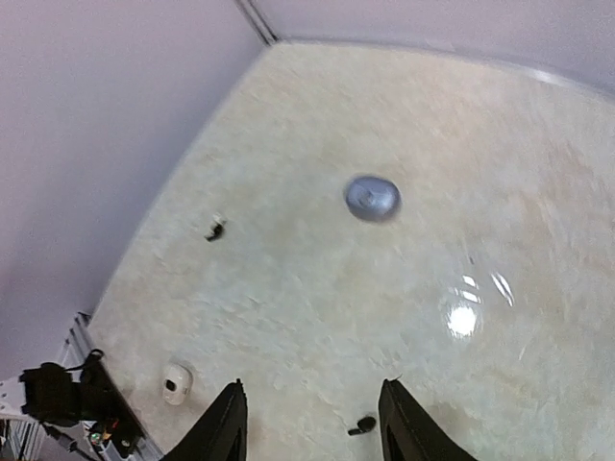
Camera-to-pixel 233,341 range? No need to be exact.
0.38 metres.
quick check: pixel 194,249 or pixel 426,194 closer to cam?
Pixel 426,194 sits closer.
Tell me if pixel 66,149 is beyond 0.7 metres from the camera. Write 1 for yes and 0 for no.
0
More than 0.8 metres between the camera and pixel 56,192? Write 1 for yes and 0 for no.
0
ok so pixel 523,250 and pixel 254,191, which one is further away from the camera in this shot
Looks like pixel 254,191.
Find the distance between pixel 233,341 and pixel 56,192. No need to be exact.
Close to 0.40 metres.
